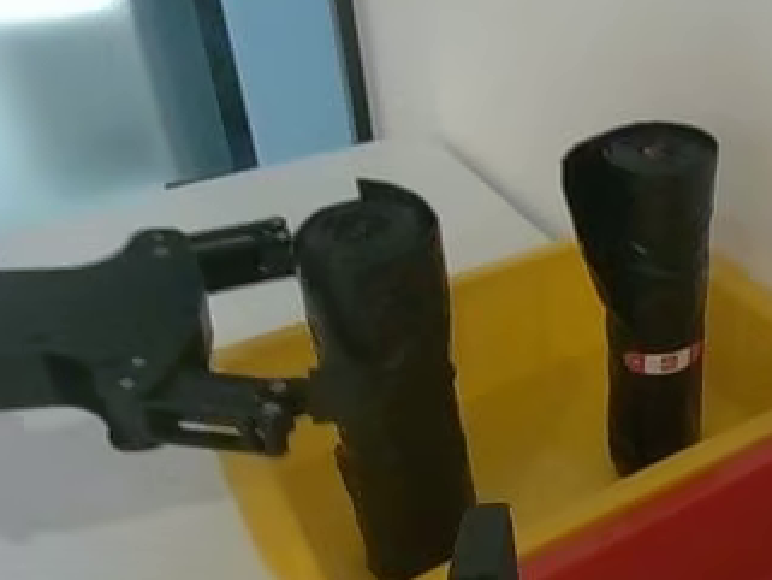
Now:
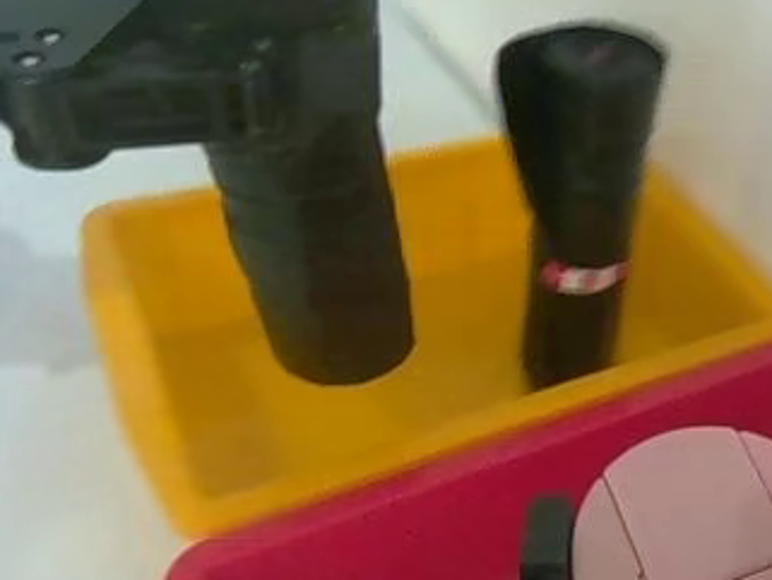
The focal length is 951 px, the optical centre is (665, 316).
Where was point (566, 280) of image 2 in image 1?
[648, 364]
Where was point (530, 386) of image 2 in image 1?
[619, 473]
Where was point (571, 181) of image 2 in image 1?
[643, 271]
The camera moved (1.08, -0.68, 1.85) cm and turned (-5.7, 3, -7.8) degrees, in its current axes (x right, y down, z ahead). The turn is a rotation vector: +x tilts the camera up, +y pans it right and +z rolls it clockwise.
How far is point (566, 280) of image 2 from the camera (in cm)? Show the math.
Match in image 1: (648, 364)
Lens distortion: small
Without the rotation = (648, 364) rotated by (5.7, -3, 7.8) degrees = (598, 263)
Disparity in x = 598 - 566 = 32 px
Pixels from centre = 598 - 665 = -67 px
Depth = (focal length * move right - pixels from centre * move ahead) / disparity = (951 * 1.08 - (-67) * 1.85) / 32 = (1027.08 - (-123.95)) / 32 = 1151.03 / 32 = 36.0 cm
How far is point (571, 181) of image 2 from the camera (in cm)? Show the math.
Match in image 1: (643, 271)
Lens distortion: small
Without the rotation = (643, 271) rotated by (5.7, -3, 7.8) degrees = (606, 169)
Disparity in x = 606 - 571 = 35 px
Pixels from centre = 606 - 665 = -59 px
Depth = (focal length * move right - pixels from centre * move ahead) / disparity = (951 * 1.08 - (-59) * 1.85) / 35 = (1027.08 - (-109.15)) / 35 = 1136.23 / 35 = 32.5 cm
